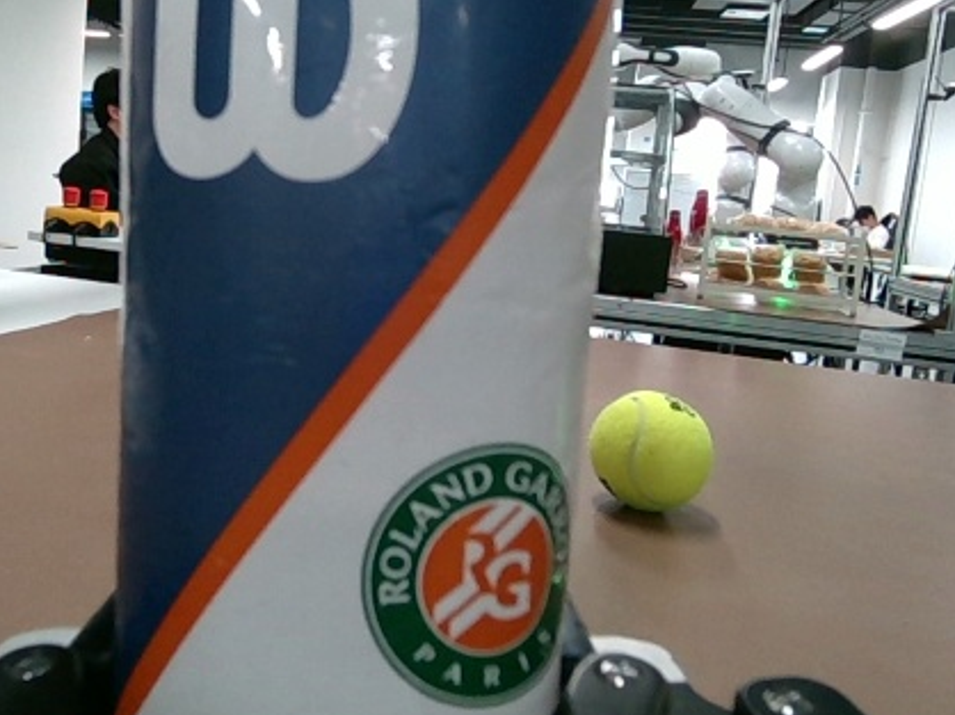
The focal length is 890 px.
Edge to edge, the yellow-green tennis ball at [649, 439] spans 0.07 m.
